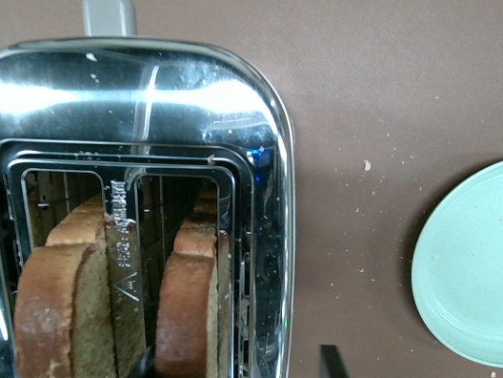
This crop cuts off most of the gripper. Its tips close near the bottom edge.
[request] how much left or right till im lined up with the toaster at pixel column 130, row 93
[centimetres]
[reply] I'd say 4.5 centimetres left.
